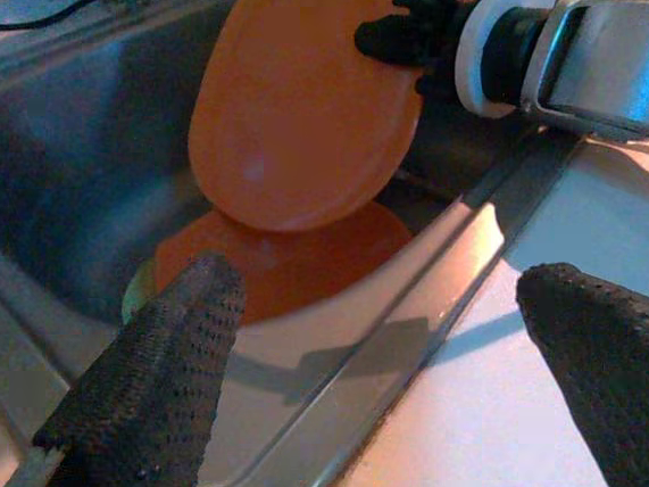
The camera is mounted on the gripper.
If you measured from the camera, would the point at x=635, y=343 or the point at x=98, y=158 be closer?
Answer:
The nearer one is the point at x=635, y=343.
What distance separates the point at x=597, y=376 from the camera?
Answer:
Looks like 7.5 centimetres.
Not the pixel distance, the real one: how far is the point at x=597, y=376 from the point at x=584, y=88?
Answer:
I'd say 18.0 centimetres.
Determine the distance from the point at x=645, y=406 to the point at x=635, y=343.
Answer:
approx 0.9 centimetres
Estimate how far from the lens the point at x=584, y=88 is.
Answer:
Depth: 20.9 centimetres.
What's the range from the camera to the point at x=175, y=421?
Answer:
Its depth is about 6.9 centimetres.
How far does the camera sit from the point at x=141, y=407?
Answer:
I'd say 6.1 centimetres.
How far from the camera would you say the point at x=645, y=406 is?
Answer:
It's roughly 6.4 centimetres from the lens.
